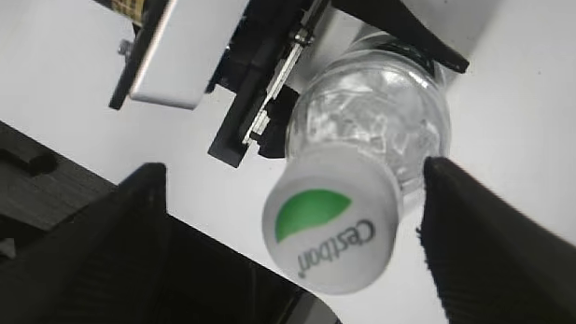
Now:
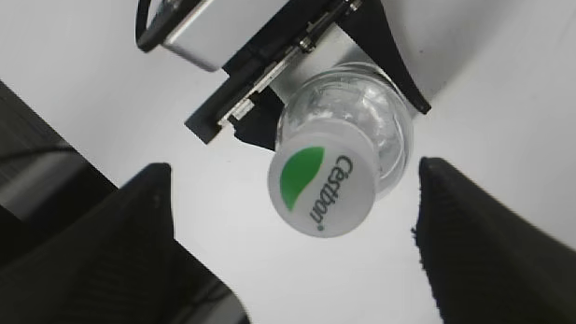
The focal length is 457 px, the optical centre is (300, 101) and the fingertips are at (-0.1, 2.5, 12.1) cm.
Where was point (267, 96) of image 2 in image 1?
[286, 99]
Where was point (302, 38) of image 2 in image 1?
[296, 32]
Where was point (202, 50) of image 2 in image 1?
[170, 91]
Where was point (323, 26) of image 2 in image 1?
[318, 10]
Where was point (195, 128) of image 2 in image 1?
[220, 155]
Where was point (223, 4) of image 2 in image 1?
[174, 37]
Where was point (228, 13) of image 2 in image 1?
[183, 45]
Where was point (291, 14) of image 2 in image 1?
[271, 9]
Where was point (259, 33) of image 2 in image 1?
[233, 45]
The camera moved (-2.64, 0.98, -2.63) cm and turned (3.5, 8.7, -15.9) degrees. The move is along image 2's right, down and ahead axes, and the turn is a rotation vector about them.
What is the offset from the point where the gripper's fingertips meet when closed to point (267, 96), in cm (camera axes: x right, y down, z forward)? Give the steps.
Same point in image 1: (286, 99)
Lens distortion: small
Without the rotation = (286, 99) rotated by (-3.5, -8.7, 15.9) degrees = (214, 113)
Disparity in x = 214 - 267 = -53 px
Pixels from centre = 214 - 300 = -86 px
Depth = (focal length * move right - pixels from centre * move ahead) / disparity = (457 * (-2.64) - (-86) * (-2.63)) / (-53) = (-1206.48 - 226.18) / (-53) = -1432.66 / (-53) = 27.0 cm
Right of the camera = (x - centre x) * depth / focal length = (267 - 300) * 27.0 / 457 = -1.9 cm
Down from the camera = (y - centre y) * depth / focal length = (96 - 101) * 27.0 / 457 = -0.3 cm
Offset = (right, down, depth) - fingertips = (-1.9, -0.3, 27.0) - (-0.1, 2.5, 12.1) = (-1.8, -2.8, 14.9) cm
Between the fingers? no
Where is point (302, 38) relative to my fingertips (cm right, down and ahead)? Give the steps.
Same point in image 1: (296, 32)
Lens distortion: small
Without the rotation = (296, 32) rotated by (-3.5, -8.7, 15.9) degrees = (243, 51)
Disparity in x = 243 - 302 = -59 px
Pixels from centre = 243 - 300 = -57 px
Depth = (focal length * move right - pixels from centre * move ahead) / disparity = (457 * (-2.64) - (-57) * (-2.63)) / (-59) = (-1206.48 - 149.91) / (-59) = -1356.39 / (-59) = 23.0 cm
Right of the camera = (x - centre x) * depth / focal length = (302 - 300) * 23.0 / 457 = 0.1 cm
Down from the camera = (y - centre y) * depth / focal length = (38 - 101) * 23.0 / 457 = -3.2 cm
Offset = (right, down, depth) - fingertips = (0.1, -3.2, 23.0) - (-0.1, 2.5, 12.1) = (0.2, -5.7, 10.9) cm
Between the fingers? no
